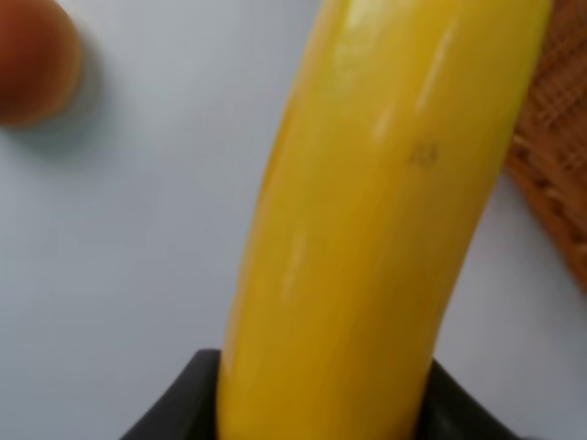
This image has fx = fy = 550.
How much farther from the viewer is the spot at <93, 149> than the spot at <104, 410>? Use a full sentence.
Behind the spot at <104, 410>, at a greater camera distance, sits the spot at <93, 149>, by 18.9 cm.
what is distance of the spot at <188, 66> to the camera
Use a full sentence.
The estimated depth of the spot at <188, 66> from the camera is 28.4 cm.
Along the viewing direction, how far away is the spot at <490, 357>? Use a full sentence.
In camera coordinates, the spot at <490, 357> has a depth of 30.4 cm.
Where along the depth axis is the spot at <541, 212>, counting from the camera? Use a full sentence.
In this image, the depth of the spot at <541, 212> is roughly 25.5 cm.
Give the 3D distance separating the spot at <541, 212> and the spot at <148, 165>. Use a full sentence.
The distance separating the spot at <541, 212> and the spot at <148, 165> is roughly 19.5 cm.
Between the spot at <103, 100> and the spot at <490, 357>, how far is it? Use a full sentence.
distance from the spot at <490, 357> to the spot at <103, 100> is roughly 24.8 cm
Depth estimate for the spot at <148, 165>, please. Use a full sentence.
From the lens, the spot at <148, 165> is about 29.2 cm away.
